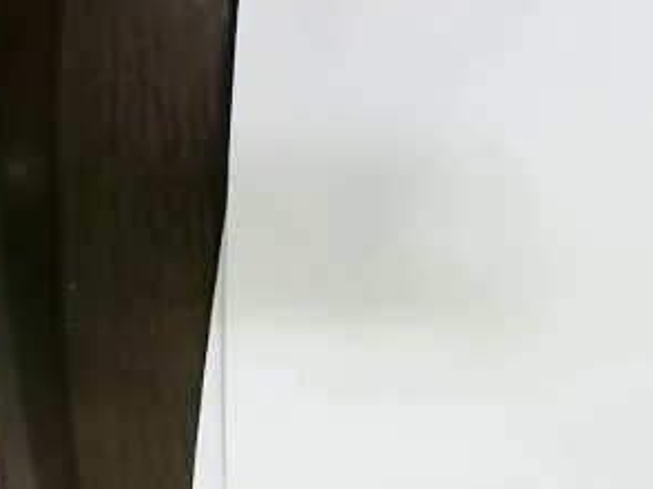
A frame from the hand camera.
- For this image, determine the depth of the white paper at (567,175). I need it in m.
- 0.191 meters
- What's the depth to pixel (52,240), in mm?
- 167 millimeters
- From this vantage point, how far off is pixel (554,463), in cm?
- 24.0 centimeters
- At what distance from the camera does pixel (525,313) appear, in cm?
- 20.7 centimeters
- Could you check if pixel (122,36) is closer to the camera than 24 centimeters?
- yes
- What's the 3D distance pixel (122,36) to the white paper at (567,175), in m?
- 0.110 meters
